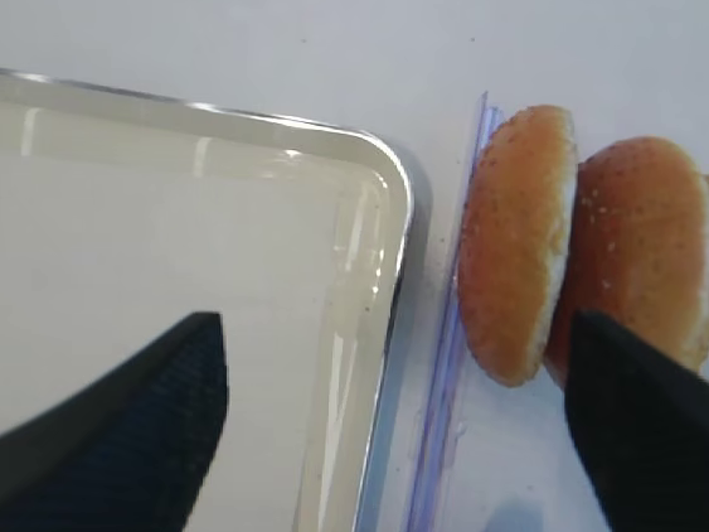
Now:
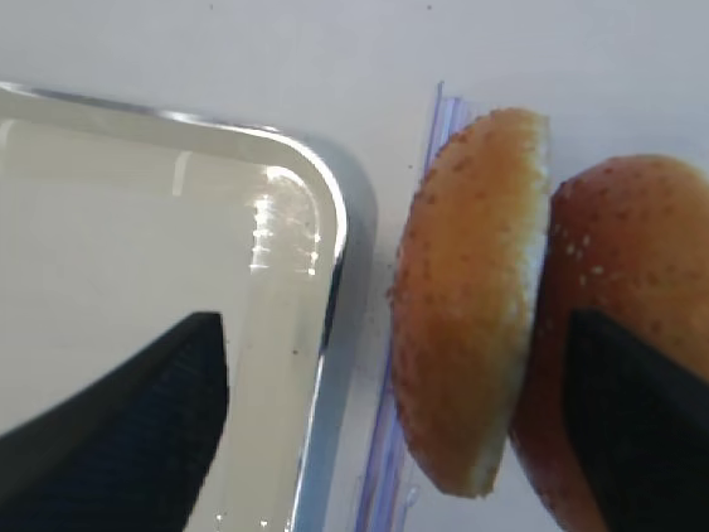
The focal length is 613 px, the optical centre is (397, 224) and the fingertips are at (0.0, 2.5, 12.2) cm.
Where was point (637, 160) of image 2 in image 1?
[635, 139]
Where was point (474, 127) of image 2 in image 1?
[518, 116]
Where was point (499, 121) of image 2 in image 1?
[537, 111]
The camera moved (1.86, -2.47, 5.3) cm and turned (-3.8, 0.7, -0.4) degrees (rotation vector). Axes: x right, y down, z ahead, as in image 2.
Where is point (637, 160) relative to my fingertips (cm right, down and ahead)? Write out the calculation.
Match in image 1: (635, 139)
Lens distortion: small
With the camera's turn undone = (635, 139) rotated by (3.8, -0.7, 0.4) degrees = (630, 99)
Parallax in y = 99 - 160 = -61 px
Pixels from centre = 99 - 224 = -125 px
Depth = (focal length * move down - pixels from centre * move ahead) / parallax = (613 * (-2.47) - (-125) * 5.3) / (-61) = (-1514.11 - (-662.5)) / (-61) = -851.61 / (-61) = 14.0 cm
Right of the camera = (x - centre x) * depth / focal length = (637 - 397) * 14.0 / 613 = 5.5 cm
Down from the camera = (y - centre y) * depth / focal length = (160 - 224) * 14.0 / 613 = -1.5 cm
Offset = (right, down, depth) - fingertips = (5.5, -1.5, 14.0) - (0.0, 2.5, 12.2) = (5.5, -4.0, 1.8) cm
Between the fingers? no
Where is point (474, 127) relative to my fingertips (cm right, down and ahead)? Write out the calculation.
Match in image 1: (518, 116)
Lens distortion: small
With the camera's turn undone = (518, 116) rotated by (3.8, -0.7, 0.4) degrees = (513, 75)
Parallax in y = 75 - 127 = -52 px
Pixels from centre = 75 - 224 = -149 px
Depth = (focal length * move down - pixels from centre * move ahead) / parallax = (613 * (-2.47) - (-149) * 5.3) / (-52) = (-1514.11 - (-789.7)) / (-52) = -724.41 / (-52) = 13.9 cm
Right of the camera = (x - centre x) * depth / focal length = (474 - 397) * 13.9 / 613 = 1.7 cm
Down from the camera = (y - centre y) * depth / focal length = (127 - 224) * 13.9 / 613 = -2.2 cm
Offset = (right, down, depth) - fingertips = (1.7, -2.2, 13.9) - (0.0, 2.5, 12.2) = (1.7, -4.7, 1.7) cm
Between the fingers? no
